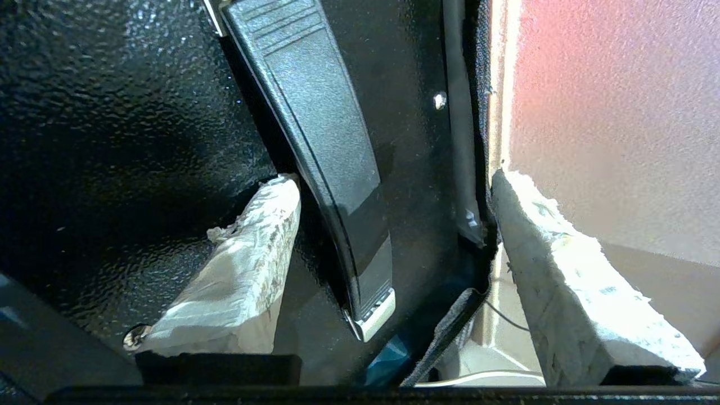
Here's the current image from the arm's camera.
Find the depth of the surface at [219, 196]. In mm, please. 127 mm
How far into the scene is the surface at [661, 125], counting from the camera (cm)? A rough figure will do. 31 cm
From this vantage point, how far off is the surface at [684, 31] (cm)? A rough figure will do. 27 cm
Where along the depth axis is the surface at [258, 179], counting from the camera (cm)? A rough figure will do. 13 cm
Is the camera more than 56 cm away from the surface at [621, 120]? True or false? false
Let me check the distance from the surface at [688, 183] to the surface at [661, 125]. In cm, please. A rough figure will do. 6 cm
